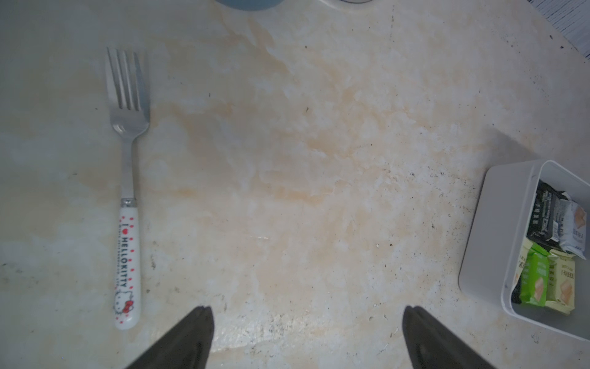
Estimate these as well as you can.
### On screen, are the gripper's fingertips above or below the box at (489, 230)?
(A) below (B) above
A

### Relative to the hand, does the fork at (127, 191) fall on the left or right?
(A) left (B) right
A

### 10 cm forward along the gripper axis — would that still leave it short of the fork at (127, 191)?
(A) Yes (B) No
B

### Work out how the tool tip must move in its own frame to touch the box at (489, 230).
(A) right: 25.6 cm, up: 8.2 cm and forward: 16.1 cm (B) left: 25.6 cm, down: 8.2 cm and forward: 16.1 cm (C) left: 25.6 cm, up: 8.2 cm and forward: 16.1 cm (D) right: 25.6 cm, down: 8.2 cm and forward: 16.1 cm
D

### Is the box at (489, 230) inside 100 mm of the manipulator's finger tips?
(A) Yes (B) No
B

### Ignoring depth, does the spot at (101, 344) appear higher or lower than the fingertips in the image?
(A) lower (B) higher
A

